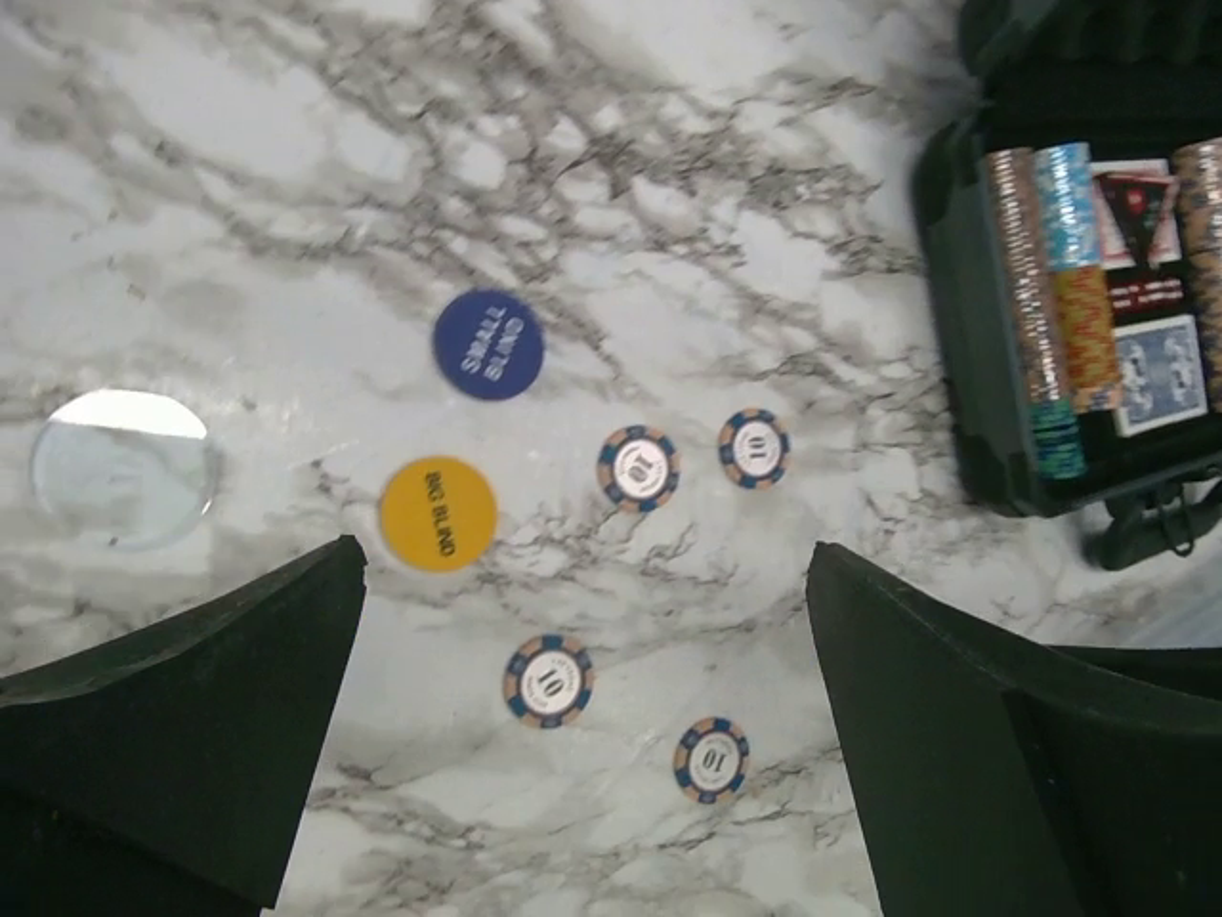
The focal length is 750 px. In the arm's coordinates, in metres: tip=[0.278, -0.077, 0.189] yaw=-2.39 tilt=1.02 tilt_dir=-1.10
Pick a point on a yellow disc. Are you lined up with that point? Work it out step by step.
Yellow disc: pixel (440, 505)
Spot straight below the gripper: (428, 544)
Error right in the picture ~ 0.004 m
Error up in the picture ~ 0.016 m
Picture right, in the arm's axes = (cos(yaw), sin(yaw)) = (cos(-2.39), sin(-2.39)) = (-0.731, -0.683)
Picture up, in the arm's axes = (-sin(yaw), cos(yaw)) = (0.683, -0.731)
Move = error right * picture right + error up * picture up = 0.004 * (-0.731, -0.683) + 0.016 * (0.683, -0.731) = (0.008, -0.014) m
Goal = tip + move = (0.278, -0.077) + (0.008, -0.014) = (0.286, -0.091) m
Length of the move = sqrt(0.008**2 + (-0.014)**2) = 0.016 m
Lined up (within 0.02 m)? 0.016 < 0.02, so yes
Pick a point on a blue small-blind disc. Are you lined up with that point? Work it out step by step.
Blue small-blind disc: pixel (485, 335)
Spot straight below the gripper: (428, 544)
Error right in the picture ~ 0.022 m
Error up in the picture ~ 0.088 m
Picture right, in the arm's axes = (cos(yaw), sin(yaw)) = (cos(-2.39), sin(-2.39)) = (-0.731, -0.683)
Picture up, in the arm's axes = (-sin(yaw), cos(yaw)) = (0.683, -0.731)
Move = error right * picture right + error up * picture up = 0.022 * (-0.731, -0.683) + 0.088 * (0.683, -0.731) = (0.044, -0.079) m
Goal = tip + move = (0.278, -0.077) + (0.044, -0.079) = (0.322, -0.156) m
Length of the move = sqrt(0.044**2 + (-0.079)**2) = 0.090 m
Lined up (within 0.02 m)? 0.090 >= 0.02, so no
